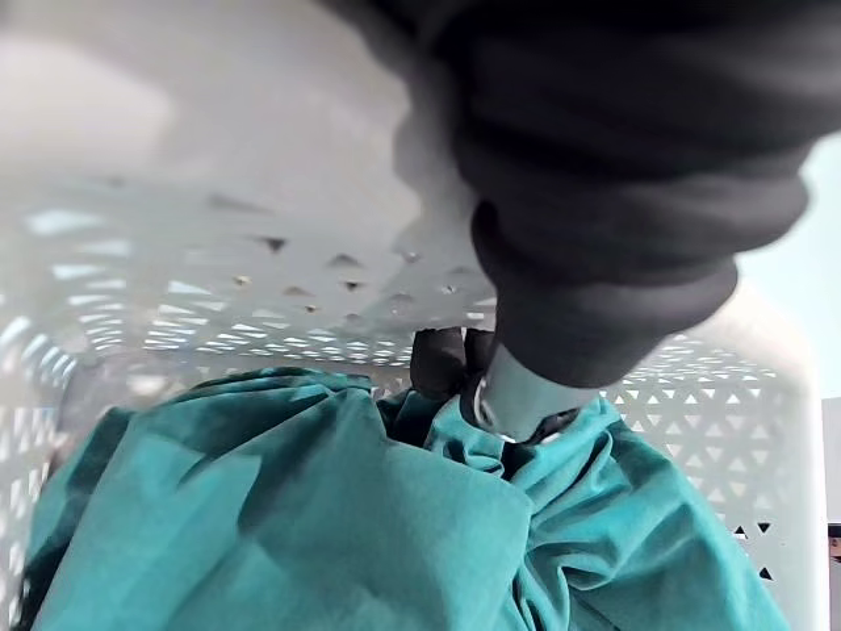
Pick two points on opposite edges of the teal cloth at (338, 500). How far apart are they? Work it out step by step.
Actual size ≈ 20.8 cm
Edge pixels: (41, 500), (703, 500)
Size in pixels = 703 − 41 = 662 px
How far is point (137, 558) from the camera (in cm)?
10.8
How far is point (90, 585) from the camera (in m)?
0.100
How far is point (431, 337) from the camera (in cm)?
13.3
